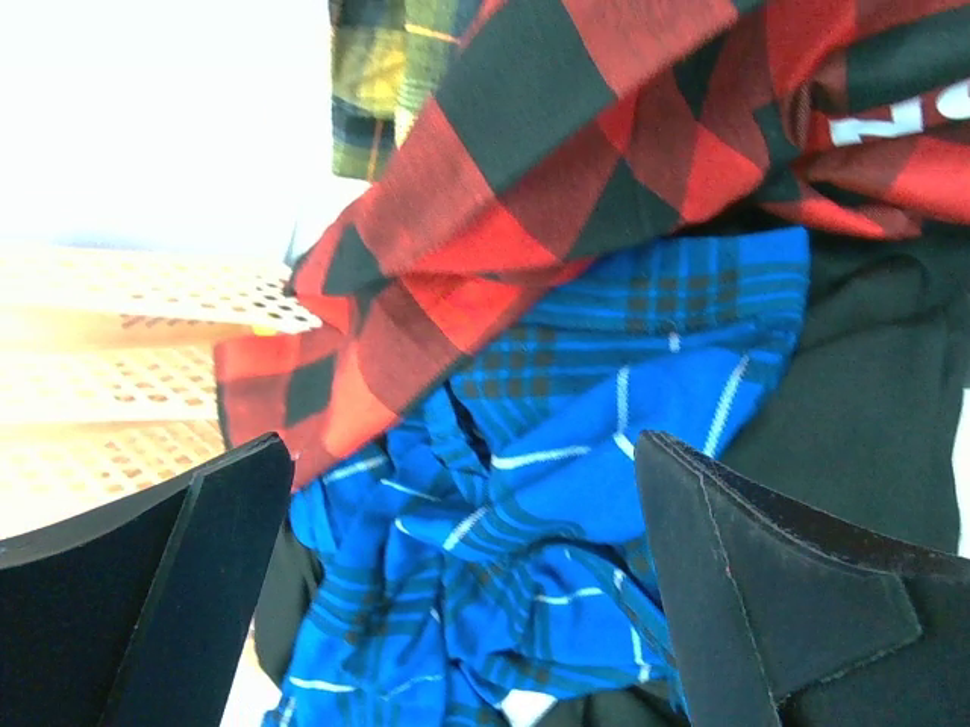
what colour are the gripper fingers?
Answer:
dark grey or black
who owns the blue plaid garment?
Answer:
Can't tell who owns it from the photo.
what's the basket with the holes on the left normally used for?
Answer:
It's normally used for holding things like laundry.
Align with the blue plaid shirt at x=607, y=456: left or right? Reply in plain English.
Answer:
Measured against the claw, the blue plaid shirt at x=607, y=456 lies right.
